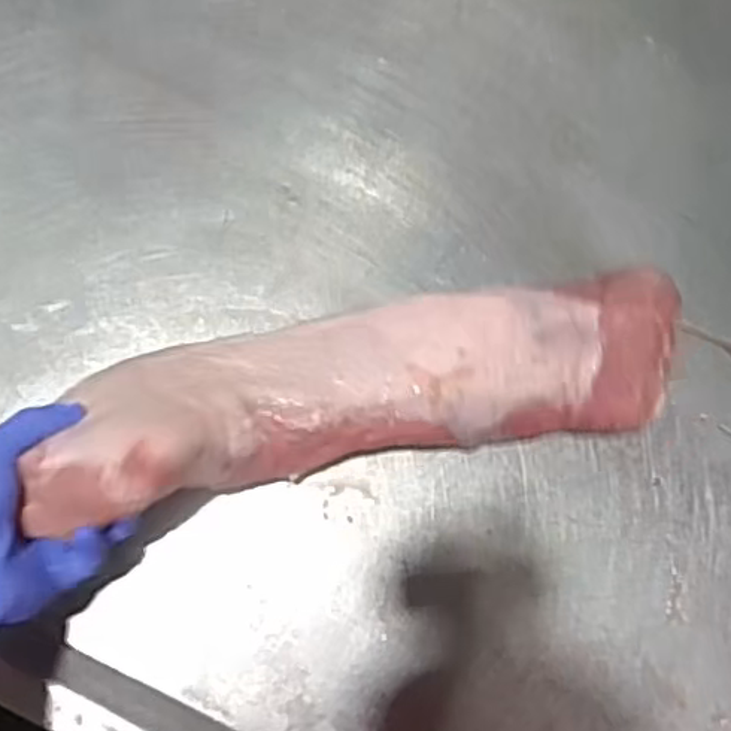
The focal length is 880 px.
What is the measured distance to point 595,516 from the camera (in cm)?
64.0

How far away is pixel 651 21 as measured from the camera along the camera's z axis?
28.26 inches

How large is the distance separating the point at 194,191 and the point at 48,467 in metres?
0.26

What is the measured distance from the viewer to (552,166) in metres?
0.69

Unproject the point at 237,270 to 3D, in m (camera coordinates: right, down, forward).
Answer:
(-0.094, -0.067, 0.649)

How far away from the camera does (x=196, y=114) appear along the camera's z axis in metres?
0.67

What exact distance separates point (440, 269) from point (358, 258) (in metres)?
0.06

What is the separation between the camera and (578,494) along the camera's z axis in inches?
25.28

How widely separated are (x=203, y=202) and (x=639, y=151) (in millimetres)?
334

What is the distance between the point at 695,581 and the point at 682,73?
0.39 m

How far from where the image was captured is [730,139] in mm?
704

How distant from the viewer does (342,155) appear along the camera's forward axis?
67.5 cm

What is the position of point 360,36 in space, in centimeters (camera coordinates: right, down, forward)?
(-0.5, -24.8, 69.2)

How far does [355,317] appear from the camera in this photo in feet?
2.01

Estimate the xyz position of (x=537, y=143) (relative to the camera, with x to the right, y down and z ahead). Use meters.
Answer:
(0.130, -0.167, 0.693)

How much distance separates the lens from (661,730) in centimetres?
61.2
